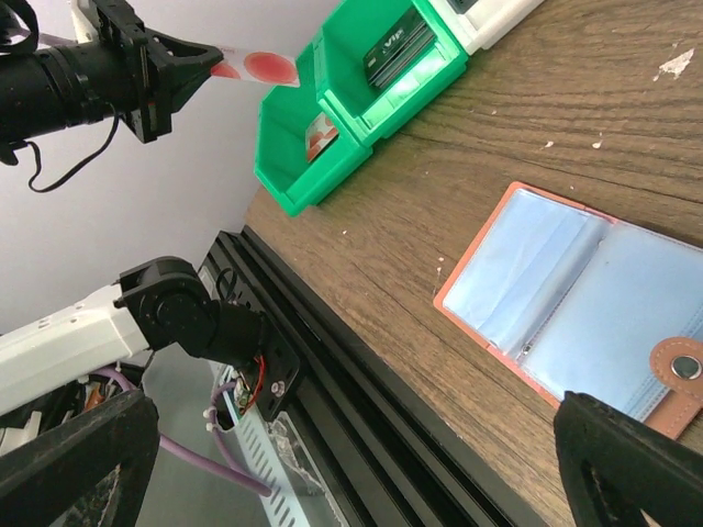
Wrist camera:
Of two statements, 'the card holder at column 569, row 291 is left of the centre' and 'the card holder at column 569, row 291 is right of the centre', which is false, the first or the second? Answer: the first
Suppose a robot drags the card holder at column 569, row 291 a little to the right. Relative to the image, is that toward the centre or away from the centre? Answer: away from the centre
